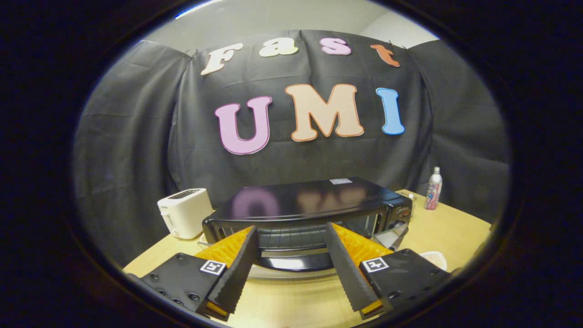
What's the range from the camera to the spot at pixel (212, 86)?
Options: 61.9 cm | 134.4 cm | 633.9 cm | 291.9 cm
61.9 cm
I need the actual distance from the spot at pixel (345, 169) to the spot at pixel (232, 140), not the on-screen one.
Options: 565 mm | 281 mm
565 mm
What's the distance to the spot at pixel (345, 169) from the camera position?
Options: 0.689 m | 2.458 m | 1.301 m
0.689 m
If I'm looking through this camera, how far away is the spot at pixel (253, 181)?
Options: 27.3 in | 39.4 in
27.3 in
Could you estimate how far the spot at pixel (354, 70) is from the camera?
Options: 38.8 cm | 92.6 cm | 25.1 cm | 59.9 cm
59.9 cm
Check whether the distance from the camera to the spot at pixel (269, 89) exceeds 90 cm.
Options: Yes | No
No
